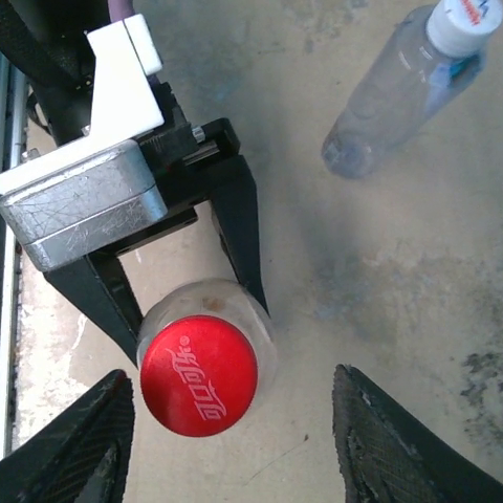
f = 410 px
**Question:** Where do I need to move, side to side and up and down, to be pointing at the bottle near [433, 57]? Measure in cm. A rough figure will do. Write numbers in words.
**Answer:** eleven centimetres to the right, six centimetres up

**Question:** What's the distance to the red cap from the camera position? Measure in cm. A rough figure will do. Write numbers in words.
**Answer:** ten centimetres

